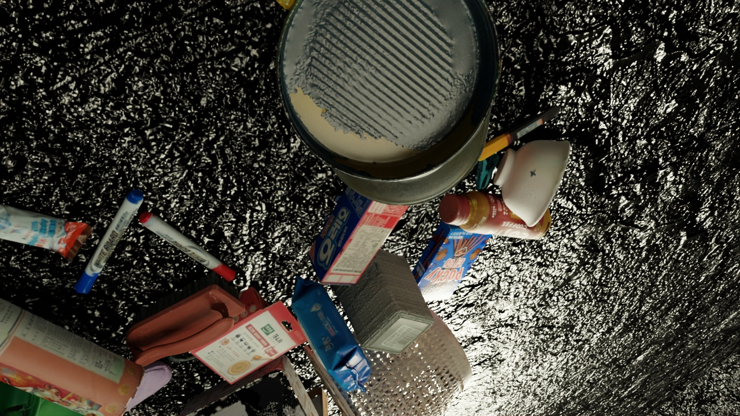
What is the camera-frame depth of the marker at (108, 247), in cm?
55.0
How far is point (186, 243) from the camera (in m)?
0.589
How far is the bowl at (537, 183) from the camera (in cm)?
67.8
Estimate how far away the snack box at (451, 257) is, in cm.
79.5
